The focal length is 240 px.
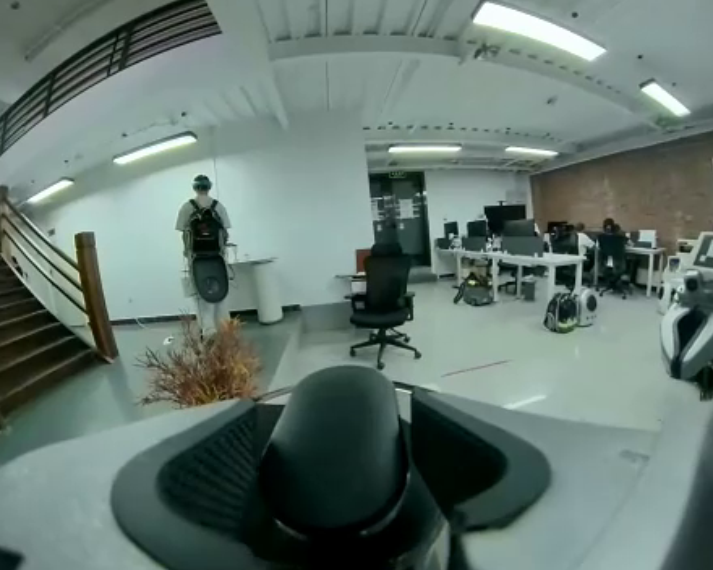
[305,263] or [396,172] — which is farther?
[396,172]

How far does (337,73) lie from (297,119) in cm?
92.3

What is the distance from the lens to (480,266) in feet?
14.262

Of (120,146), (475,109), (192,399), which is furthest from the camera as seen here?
(475,109)

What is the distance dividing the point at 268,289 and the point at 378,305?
1233 mm

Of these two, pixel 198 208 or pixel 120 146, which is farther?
pixel 120 146

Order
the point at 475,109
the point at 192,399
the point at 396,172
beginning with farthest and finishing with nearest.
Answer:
1. the point at 396,172
2. the point at 475,109
3. the point at 192,399

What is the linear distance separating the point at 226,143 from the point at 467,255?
4.231 meters

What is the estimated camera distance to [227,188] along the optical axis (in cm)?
275.3

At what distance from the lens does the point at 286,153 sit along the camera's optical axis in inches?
109.55

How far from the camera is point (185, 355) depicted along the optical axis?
33.6cm

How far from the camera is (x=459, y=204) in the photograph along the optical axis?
523.0cm

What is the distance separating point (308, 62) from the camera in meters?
1.574

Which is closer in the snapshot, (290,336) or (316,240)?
(290,336)

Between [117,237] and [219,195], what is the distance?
1.786 metres

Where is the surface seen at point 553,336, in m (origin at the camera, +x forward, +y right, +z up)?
(2.258, 2.117, -0.547)

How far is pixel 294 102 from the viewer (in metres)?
2.421

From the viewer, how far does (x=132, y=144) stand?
7.312ft

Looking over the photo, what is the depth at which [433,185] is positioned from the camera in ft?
16.676

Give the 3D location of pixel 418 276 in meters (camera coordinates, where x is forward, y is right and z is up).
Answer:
(5.575, 1.434, 0.203)

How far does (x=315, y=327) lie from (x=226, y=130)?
2891 mm

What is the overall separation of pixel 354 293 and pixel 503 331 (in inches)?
69.21

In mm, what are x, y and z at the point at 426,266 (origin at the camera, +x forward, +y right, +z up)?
(5623, 1642, 430)
